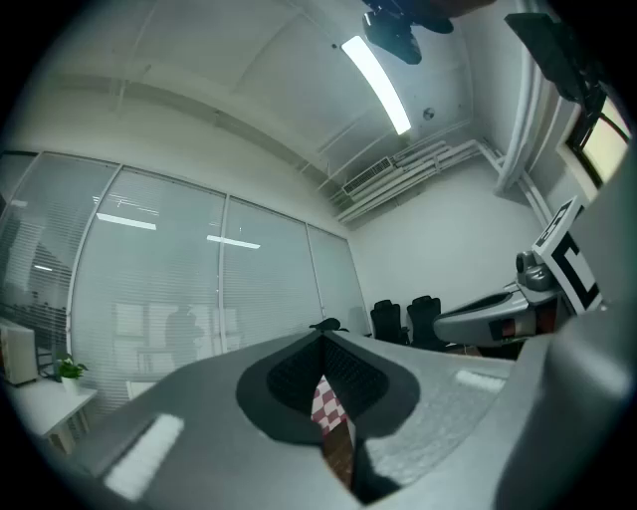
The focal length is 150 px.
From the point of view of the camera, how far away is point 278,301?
129.9cm

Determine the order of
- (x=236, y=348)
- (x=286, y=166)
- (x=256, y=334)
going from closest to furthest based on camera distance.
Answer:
(x=236, y=348)
(x=256, y=334)
(x=286, y=166)

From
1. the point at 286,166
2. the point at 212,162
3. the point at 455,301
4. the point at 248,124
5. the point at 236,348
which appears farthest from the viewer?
the point at 286,166

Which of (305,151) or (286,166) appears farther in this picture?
(286,166)

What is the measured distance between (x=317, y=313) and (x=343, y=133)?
2266mm

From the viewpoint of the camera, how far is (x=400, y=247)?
2307 mm

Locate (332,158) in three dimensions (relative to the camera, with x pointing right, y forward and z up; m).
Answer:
(0.211, 2.202, 1.586)

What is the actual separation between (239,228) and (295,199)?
1027 mm

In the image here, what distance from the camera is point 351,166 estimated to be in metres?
2.418

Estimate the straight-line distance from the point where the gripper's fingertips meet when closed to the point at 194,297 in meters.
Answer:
1.130

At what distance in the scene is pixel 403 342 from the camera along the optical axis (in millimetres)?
1785

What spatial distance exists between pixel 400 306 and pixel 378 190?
1.868 meters

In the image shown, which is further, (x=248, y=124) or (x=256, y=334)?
(x=248, y=124)

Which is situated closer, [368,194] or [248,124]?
[248,124]

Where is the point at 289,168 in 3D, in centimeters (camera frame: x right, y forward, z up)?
(-50.3, 221.7, 141.5)

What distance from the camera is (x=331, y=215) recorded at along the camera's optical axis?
2.682m

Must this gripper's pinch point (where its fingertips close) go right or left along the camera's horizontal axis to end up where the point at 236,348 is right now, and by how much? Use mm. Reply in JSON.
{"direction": "left", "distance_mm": 606}

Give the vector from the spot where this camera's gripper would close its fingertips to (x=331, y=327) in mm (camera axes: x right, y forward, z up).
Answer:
(97, 1140, -582)

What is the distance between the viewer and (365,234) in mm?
2754

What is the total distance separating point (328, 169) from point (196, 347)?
2.686 metres

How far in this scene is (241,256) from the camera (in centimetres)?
119.7

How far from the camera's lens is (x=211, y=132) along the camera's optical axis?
4.243 ft

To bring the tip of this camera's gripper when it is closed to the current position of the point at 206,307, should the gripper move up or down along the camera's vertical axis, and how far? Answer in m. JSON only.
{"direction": "down", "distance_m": 0.302}

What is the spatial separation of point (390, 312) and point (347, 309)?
76.2cm

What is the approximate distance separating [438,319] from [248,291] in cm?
124.7

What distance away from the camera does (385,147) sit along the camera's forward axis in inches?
81.23

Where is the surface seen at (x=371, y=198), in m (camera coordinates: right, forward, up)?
(0.848, 2.300, 0.934)
